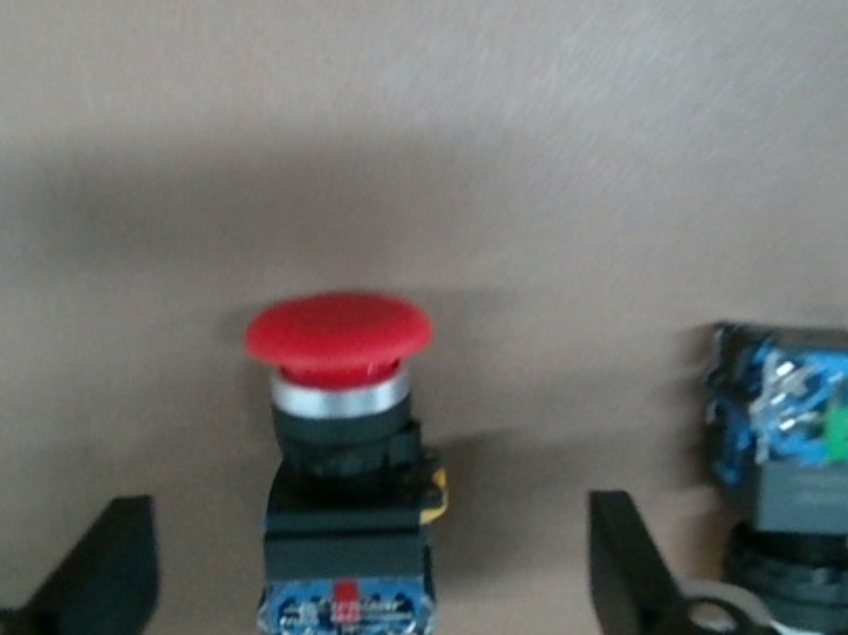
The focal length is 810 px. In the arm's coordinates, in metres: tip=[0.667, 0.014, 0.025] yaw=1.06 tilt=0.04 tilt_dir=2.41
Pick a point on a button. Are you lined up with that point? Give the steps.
Button: pixel (341, 494)
Going straight down, the gripper lands at: (371, 514)
Gap right in the image ≈ -0.007 m
Gap up in the image ≈ 0.004 m
Image right, in the arm's axes = (cos(yaw), sin(yaw)) = (cos(1.06), sin(1.06)) = (0.489, 0.872)
Image up, in the arm's axes = (-sin(yaw), cos(yaw)) = (-0.872, 0.489)
Move = gap right * image right + gap up * image up = -0.007 * (0.489, 0.872) + 0.004 * (-0.872, 0.489) = (-0.007, -0.004) m
Target = tip + move = (0.667, 0.014) + (-0.007, -0.004) = (0.660, 0.010) m
Length of the move = sqrt((-0.007)^2 + (-0.004)^2) = 0.008 m
Lined up (within 0.02 m)? 0.008 < 0.02, so yes
